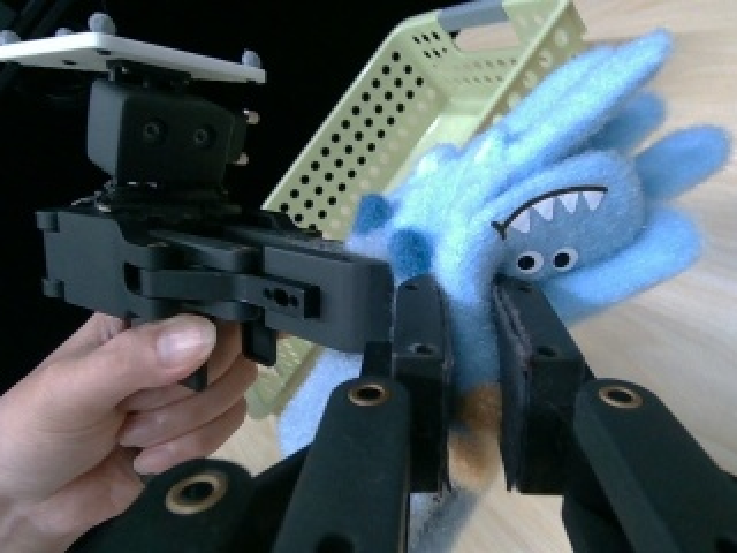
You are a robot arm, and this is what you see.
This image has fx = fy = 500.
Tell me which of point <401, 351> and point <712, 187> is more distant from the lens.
point <712, 187>
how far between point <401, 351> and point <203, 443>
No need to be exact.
0.15 m
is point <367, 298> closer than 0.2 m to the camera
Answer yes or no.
yes
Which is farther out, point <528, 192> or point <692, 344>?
point <692, 344>
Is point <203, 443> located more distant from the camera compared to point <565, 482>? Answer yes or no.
yes
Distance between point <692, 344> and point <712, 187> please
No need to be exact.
0.08 m
